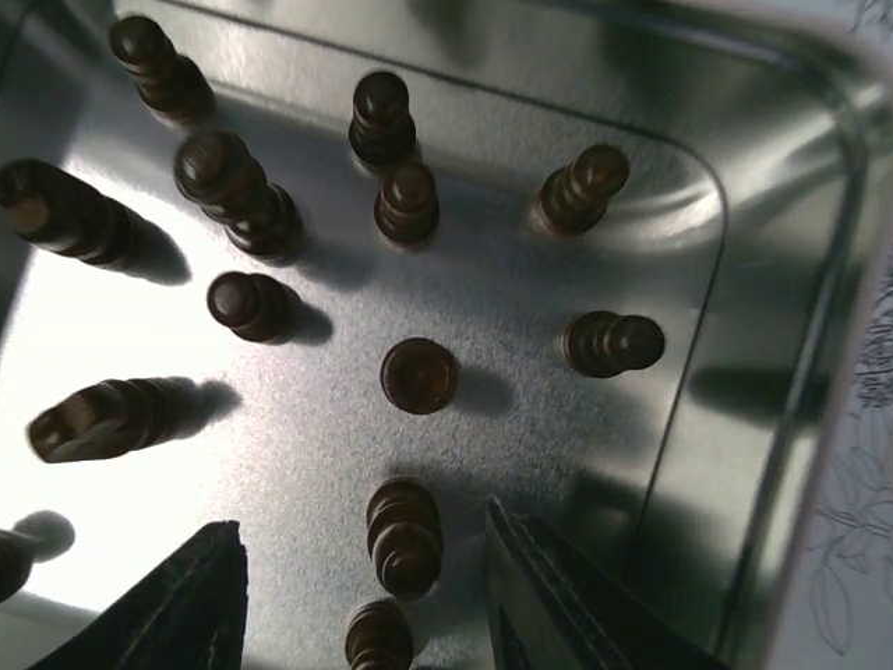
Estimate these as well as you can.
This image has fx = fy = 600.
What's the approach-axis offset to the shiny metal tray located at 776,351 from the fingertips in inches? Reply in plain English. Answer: About 1.1 in, forward only.
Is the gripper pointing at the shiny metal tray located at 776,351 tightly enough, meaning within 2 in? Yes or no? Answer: No.
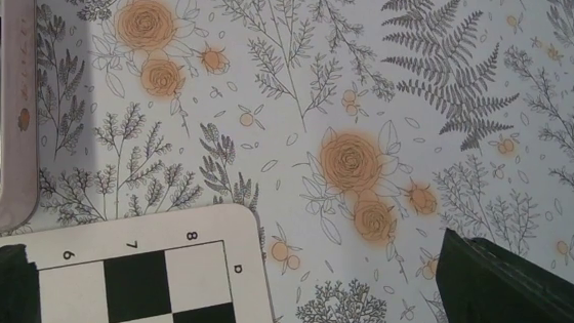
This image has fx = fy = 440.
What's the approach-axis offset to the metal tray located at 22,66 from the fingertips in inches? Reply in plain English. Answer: About 6.8 in, forward only.
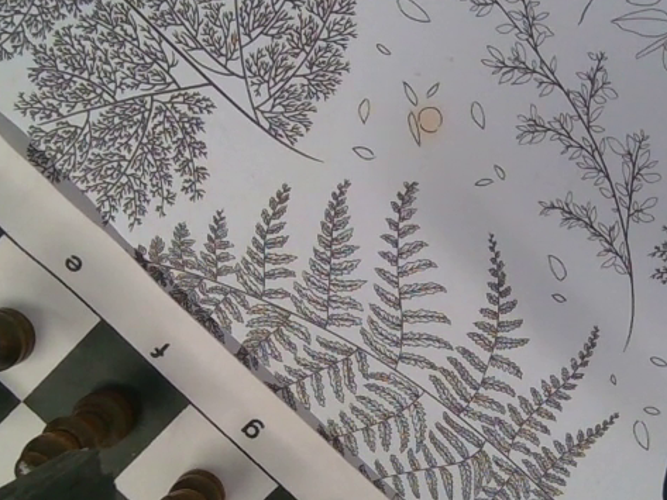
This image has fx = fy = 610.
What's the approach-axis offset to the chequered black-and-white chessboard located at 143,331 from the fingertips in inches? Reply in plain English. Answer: About 3.3 in, forward only.
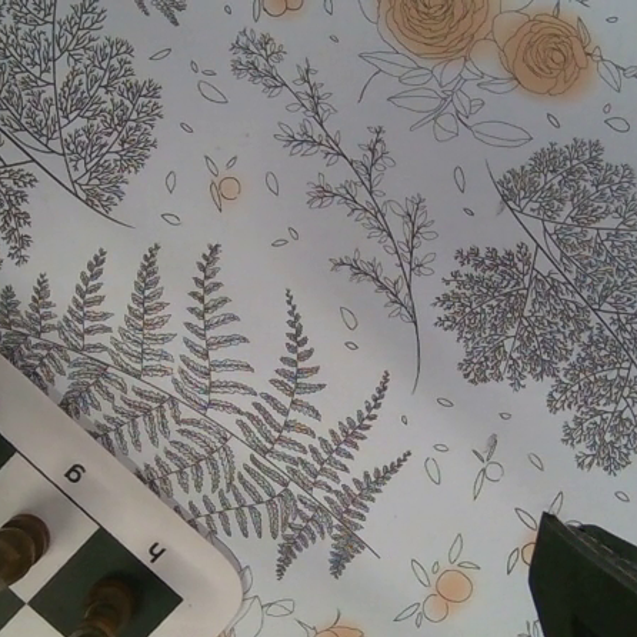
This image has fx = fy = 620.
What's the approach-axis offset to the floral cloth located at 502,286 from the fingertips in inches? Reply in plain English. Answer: About 5.0 in, forward only.
